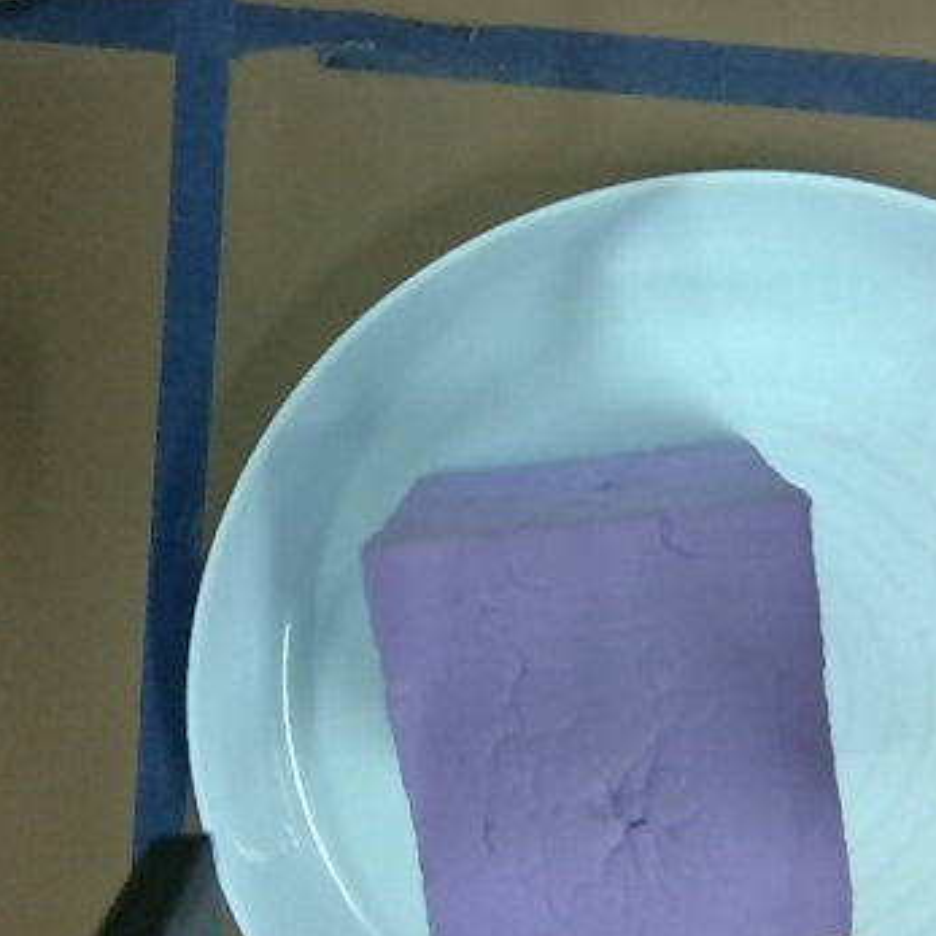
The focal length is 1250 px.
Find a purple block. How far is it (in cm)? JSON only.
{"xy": [594, 627], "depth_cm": 16.6}
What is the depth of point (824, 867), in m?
0.168
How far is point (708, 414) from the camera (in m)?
0.220
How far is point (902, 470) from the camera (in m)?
0.220
